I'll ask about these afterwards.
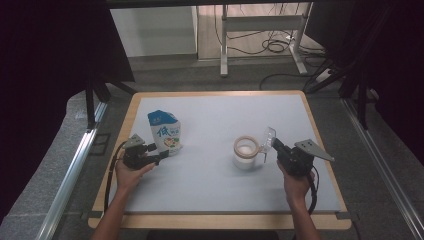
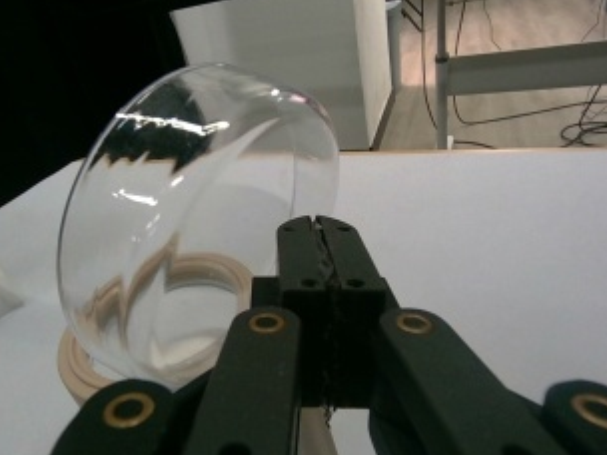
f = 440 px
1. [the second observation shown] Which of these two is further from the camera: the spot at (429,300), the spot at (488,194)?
The spot at (488,194).
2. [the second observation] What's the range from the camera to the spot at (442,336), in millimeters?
Around 69 millimeters.
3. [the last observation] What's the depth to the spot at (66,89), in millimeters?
Around 1246 millimeters.
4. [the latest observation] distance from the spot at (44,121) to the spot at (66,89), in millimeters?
Around 123 millimeters.
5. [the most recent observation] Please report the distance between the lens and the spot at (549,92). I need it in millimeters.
Around 2159 millimeters.
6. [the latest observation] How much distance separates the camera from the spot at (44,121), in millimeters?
Around 1199 millimeters.
